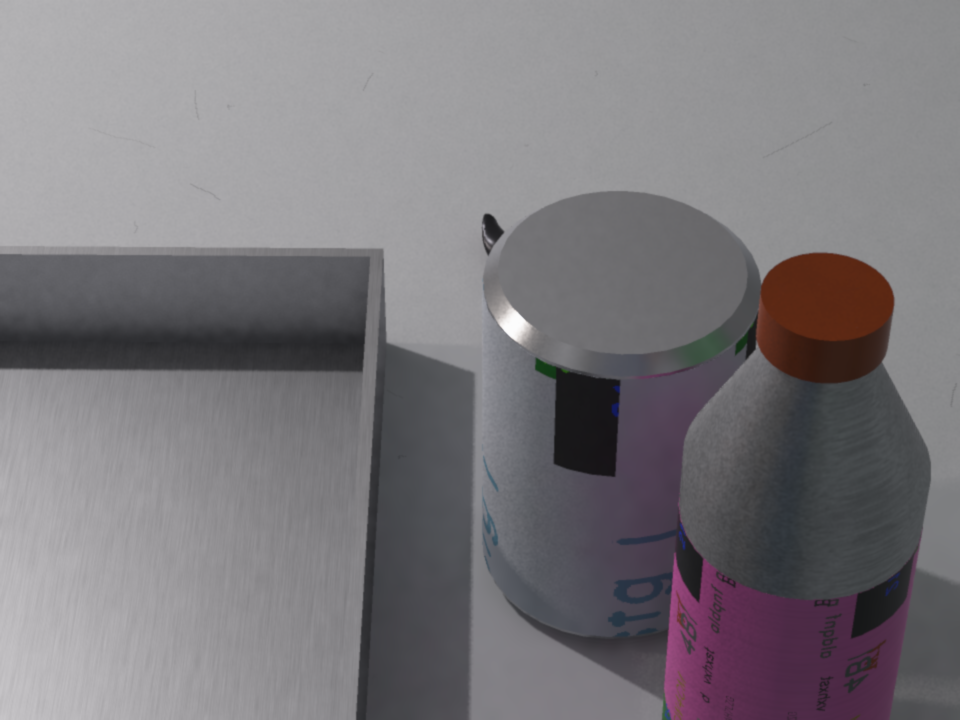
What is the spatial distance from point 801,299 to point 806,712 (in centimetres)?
11.5

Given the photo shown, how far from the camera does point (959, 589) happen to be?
0.730 meters

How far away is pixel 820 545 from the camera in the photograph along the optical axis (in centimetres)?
57.9

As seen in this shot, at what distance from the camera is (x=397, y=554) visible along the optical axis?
740mm

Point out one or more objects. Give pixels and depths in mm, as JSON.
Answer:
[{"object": "can", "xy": [602, 398], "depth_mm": 647}]

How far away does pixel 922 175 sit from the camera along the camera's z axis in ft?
2.854

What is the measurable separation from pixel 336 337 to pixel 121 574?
11.5 cm

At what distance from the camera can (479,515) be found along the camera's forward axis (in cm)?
75.2

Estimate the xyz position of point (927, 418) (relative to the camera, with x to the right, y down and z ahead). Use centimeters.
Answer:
(13.9, 1.8, 78.2)

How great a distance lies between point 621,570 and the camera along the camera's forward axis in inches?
27.22

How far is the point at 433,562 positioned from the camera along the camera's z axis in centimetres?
73.8

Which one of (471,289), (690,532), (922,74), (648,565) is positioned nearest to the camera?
(690,532)

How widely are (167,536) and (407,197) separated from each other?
0.175 meters

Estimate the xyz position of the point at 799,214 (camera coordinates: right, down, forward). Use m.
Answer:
(0.109, -0.049, 0.854)

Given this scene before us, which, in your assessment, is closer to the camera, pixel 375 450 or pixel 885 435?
pixel 885 435

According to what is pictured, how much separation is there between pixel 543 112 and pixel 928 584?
249 millimetres

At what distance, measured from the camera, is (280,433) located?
0.773 metres

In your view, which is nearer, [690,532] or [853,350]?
[853,350]
